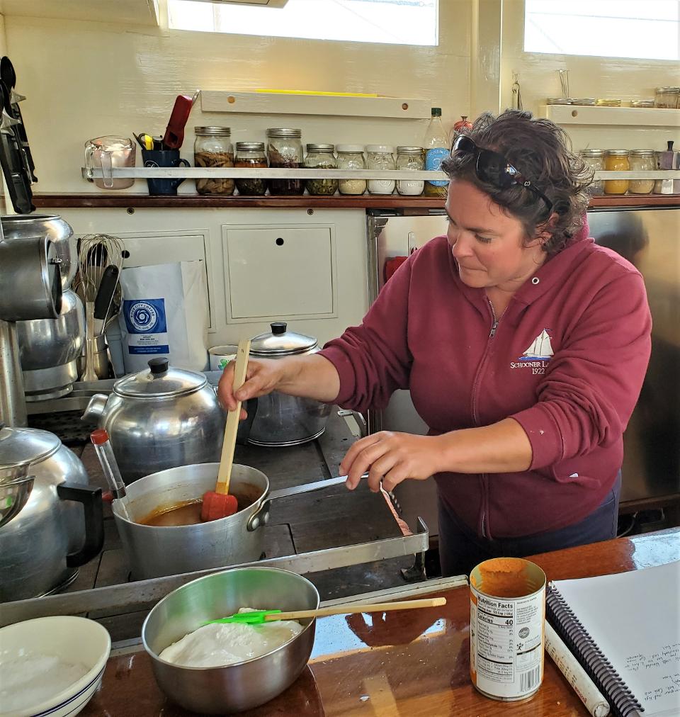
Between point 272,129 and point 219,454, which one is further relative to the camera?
point 272,129

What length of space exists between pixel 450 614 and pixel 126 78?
2.05 meters

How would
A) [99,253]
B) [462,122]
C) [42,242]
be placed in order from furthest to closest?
[462,122] > [99,253] > [42,242]

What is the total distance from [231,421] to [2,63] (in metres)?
1.27

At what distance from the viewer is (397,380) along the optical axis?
1348 mm

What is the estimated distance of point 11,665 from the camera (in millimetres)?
648

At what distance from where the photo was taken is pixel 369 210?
2.29 meters

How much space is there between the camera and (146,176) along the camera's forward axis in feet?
6.67

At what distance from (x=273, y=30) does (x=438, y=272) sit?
59.5 inches

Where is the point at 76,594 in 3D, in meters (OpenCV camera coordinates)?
(-0.32, 0.28, 0.75)

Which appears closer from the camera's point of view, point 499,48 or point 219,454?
point 219,454

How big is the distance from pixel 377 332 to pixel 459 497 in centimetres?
37

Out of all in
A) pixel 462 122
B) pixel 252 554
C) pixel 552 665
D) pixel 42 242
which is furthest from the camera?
pixel 462 122

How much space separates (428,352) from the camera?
1.21m

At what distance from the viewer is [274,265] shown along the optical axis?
2.29 meters

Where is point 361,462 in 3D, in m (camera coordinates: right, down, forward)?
(0.03, 0.14, 0.82)

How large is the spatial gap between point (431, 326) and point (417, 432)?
1.13m

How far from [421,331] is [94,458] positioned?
73 cm

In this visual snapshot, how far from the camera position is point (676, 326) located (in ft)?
8.39

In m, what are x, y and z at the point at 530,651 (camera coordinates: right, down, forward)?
(0.19, 0.28, 0.61)

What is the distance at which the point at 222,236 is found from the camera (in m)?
2.21

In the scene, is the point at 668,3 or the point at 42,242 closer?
the point at 42,242

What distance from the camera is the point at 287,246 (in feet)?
7.49
